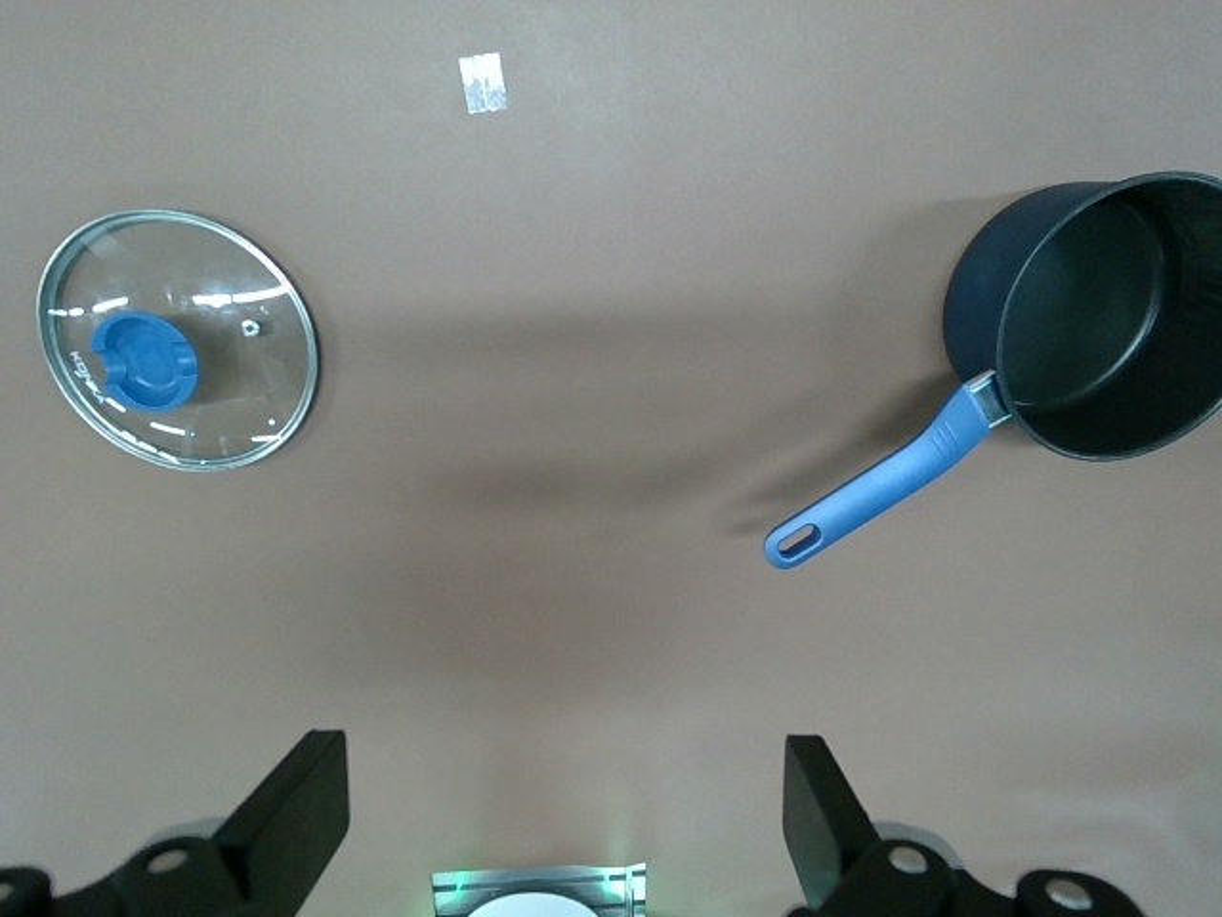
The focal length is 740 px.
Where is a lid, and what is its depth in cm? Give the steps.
Location: (180, 344)
Edge pixels: (42, 340), (314, 340)
Size in pixels = 314 - 42 = 272 px
Real size ≈ 17.1 cm
Distance from the camera = focal length * real size / size in pixels = 740 * 17.1 / 272 = 46.5 cm
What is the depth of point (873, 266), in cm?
49.4
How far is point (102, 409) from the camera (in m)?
0.490
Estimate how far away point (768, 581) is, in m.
0.576
